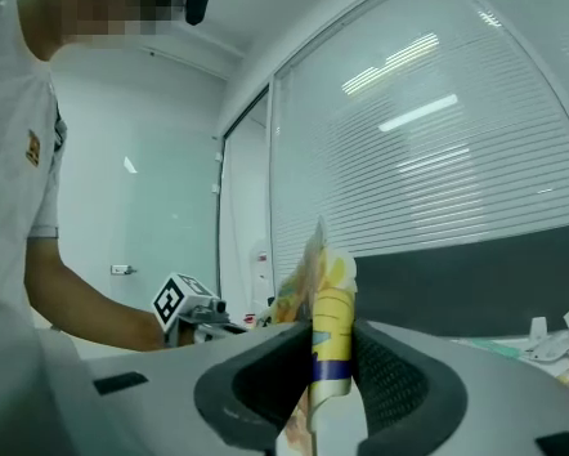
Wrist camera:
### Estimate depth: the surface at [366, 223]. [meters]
0.622

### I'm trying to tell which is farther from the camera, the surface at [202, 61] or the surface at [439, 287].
surface at [202, 61]

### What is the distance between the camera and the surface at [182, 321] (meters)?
0.243

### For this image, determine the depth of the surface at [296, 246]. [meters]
0.901

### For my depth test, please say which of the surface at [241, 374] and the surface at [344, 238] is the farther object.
surface at [344, 238]

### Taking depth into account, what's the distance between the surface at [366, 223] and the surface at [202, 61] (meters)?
3.037

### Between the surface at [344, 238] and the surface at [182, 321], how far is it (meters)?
0.579

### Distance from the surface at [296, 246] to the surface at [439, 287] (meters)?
0.621

